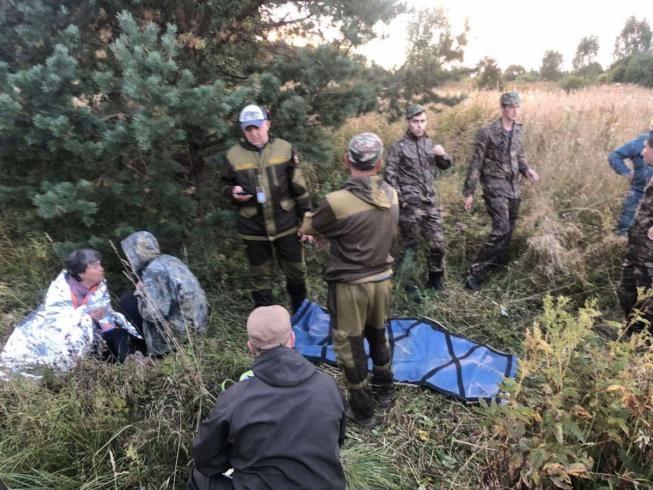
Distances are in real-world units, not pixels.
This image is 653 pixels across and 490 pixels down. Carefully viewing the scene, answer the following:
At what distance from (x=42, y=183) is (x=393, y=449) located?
3.15 meters

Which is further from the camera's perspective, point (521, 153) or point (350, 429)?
point (521, 153)

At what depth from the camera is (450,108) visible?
7.57 meters

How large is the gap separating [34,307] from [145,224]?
4.95 feet

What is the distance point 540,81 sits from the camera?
14188 mm

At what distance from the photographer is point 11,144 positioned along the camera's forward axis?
2.91 m

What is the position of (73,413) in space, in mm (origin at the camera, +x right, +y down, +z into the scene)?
(-1509, 1003, 2348)

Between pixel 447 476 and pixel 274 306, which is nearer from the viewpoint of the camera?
pixel 274 306

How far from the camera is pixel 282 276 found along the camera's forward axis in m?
4.49

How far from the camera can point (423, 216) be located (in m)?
4.15

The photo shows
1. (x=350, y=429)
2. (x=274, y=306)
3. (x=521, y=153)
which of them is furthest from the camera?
(x=521, y=153)

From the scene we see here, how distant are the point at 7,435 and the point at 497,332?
370cm

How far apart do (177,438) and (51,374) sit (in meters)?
1.04

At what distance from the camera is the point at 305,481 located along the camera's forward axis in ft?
4.87

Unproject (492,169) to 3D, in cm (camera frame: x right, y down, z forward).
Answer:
(179, -81, 425)

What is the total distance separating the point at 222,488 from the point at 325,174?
175 inches

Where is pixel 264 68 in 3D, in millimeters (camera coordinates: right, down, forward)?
(-616, -1746, 3896)

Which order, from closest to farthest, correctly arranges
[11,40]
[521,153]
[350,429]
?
[350,429] → [11,40] → [521,153]

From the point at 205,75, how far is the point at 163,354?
8.75 ft

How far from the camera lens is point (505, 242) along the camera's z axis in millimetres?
4246

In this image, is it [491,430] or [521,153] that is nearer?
[491,430]

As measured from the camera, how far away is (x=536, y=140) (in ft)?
20.9

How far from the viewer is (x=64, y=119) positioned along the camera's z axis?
105 inches
